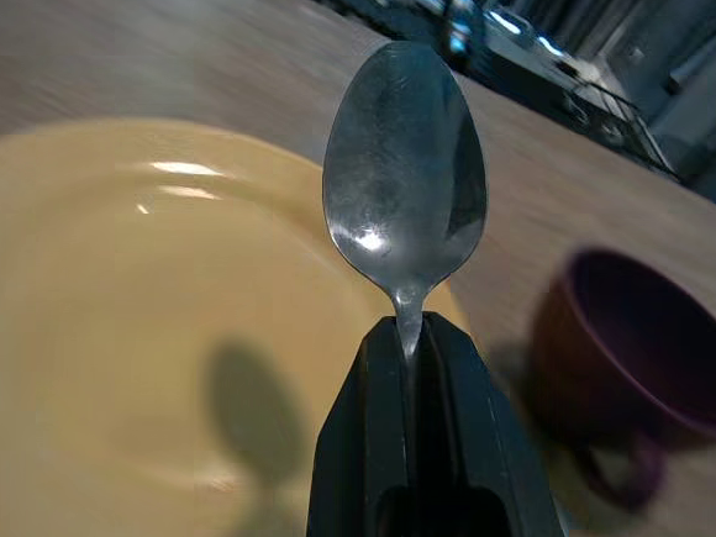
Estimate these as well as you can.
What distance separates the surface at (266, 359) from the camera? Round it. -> around 18 cm
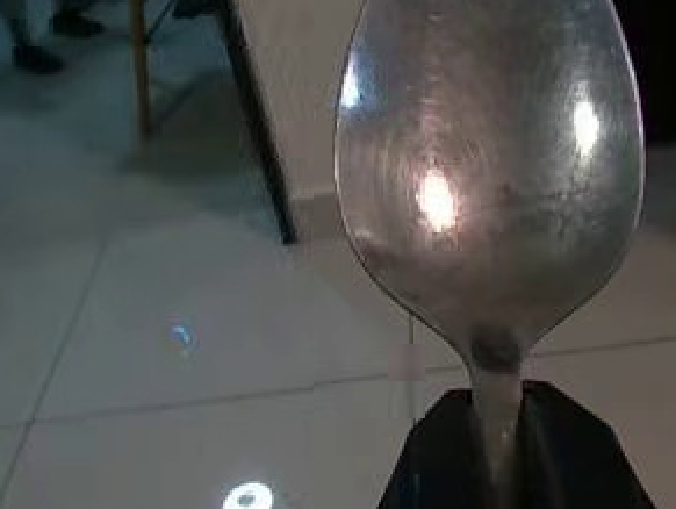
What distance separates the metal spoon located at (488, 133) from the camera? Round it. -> around 11 cm
